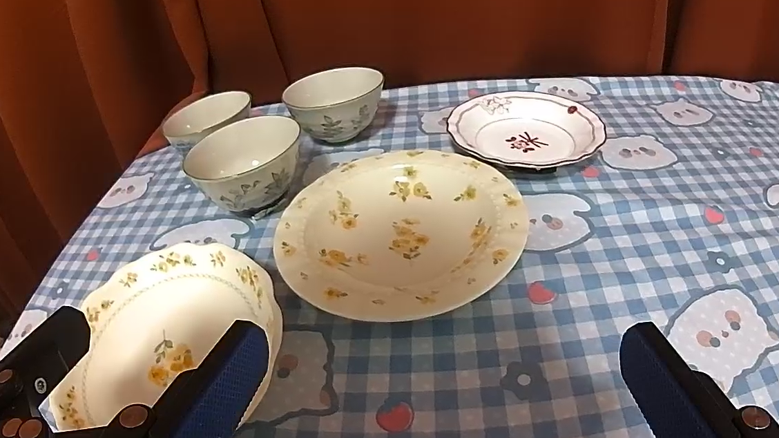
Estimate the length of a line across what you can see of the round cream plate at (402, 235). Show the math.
Actual size ≈ 20.0 cm
Edge pixels: (275, 257), (528, 215)
Apparent size = √((528 − 275)² + (257 − 215)²) = 256 px
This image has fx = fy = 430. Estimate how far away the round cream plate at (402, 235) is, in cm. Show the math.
Distance = focal length × actual size ÷ apparent size = 430 × 20.0 ÷ 256 = 33.6 cm
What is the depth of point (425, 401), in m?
0.25
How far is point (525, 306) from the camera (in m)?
0.30
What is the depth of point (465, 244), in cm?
34.1
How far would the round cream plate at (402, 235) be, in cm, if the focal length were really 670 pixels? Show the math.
Distance = focal length × actual size ÷ apparent size = 670 × 20.0 ÷ 256 = 52.3 cm
